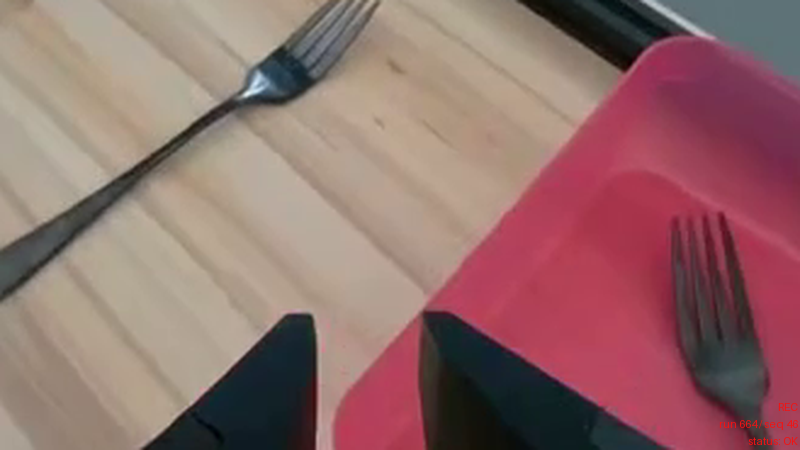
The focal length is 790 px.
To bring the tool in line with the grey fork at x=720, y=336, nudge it right.
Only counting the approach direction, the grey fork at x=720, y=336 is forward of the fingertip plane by 14.4 centimetres.
